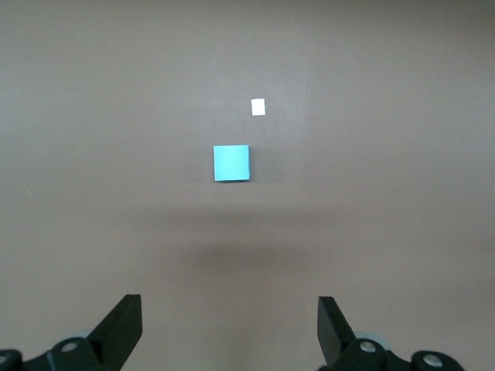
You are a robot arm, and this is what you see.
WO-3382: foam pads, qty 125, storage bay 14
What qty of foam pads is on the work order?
The work order lists 125 foam pads.

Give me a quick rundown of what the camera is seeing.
A plain grey-brown surface with a light blue square block near the middle and a smaller white square just above it, slightly to the right. Two black gripper fingers poke in from the bottom left and bottom right corners. Nothing is being held.

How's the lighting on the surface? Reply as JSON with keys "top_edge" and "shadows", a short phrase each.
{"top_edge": "darker than the middle", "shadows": "soft and faint"}

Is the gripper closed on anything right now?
No, it's open and empty.

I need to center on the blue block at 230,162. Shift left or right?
left

